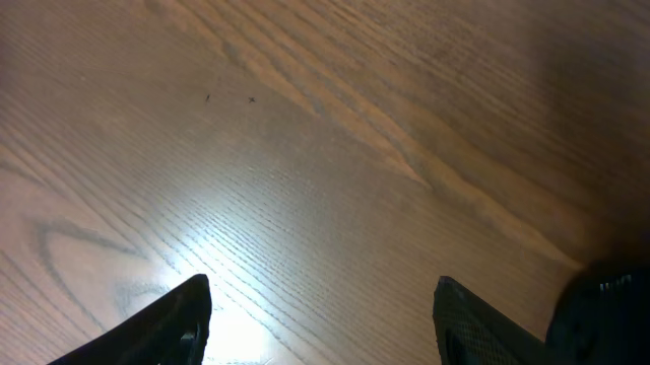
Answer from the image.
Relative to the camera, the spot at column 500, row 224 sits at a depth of twenty-six centimetres.
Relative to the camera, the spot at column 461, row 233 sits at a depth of twenty-six centimetres.
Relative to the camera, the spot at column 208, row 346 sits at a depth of twenty-eight centimetres.
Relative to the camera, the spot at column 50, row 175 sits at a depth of twenty-nine centimetres.
